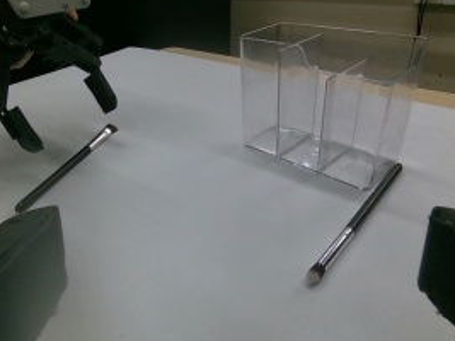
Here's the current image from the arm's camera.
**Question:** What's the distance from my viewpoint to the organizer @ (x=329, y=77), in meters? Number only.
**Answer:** 0.253

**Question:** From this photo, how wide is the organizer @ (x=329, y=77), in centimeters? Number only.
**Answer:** 12.9

